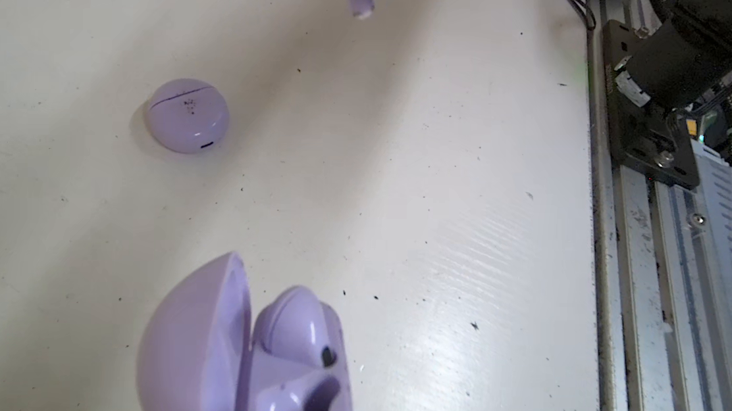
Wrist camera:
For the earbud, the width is 1.5cm.
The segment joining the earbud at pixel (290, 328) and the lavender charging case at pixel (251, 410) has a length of 1.9cm.
